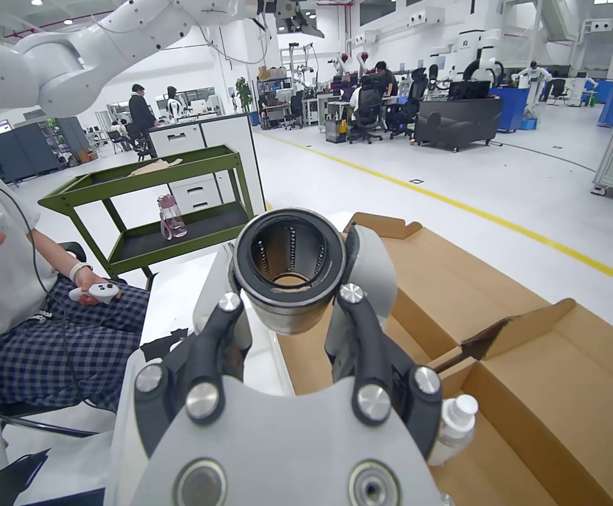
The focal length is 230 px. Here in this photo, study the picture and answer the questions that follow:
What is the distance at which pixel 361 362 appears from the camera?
6.7 centimetres

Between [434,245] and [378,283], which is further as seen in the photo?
[434,245]

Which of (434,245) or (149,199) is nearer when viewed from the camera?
(434,245)

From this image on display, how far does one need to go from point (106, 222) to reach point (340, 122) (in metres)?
3.76

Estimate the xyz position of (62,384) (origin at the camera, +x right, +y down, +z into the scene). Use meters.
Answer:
(-0.526, 0.313, 0.468)

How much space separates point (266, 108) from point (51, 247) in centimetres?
576.8

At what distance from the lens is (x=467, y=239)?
4.794 ft

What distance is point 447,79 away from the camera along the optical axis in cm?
306.5

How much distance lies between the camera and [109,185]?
0.77 m

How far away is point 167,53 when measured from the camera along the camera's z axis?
509.2cm

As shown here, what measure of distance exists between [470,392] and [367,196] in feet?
6.80

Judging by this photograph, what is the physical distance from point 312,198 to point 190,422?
2.29m

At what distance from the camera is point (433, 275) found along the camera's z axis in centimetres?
43.2

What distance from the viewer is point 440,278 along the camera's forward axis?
0.43m

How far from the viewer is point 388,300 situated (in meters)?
0.10

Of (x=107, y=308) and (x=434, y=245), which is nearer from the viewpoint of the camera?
(x=434, y=245)

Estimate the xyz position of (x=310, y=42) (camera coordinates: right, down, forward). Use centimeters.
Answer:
(30.2, -499.6, 540.0)

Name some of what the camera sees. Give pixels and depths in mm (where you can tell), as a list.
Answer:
- hollow metal cylinder bearing (289,273)
- small white bottle (455,421): 172 mm
- green cart (144,192)
